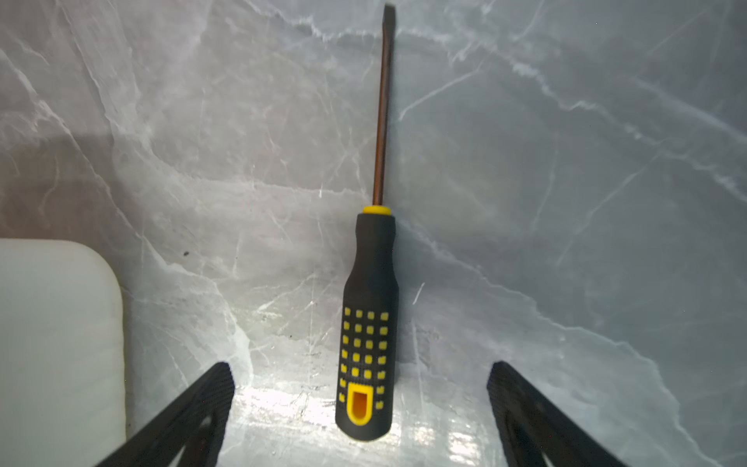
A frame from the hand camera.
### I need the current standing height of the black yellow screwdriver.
~1.1in.

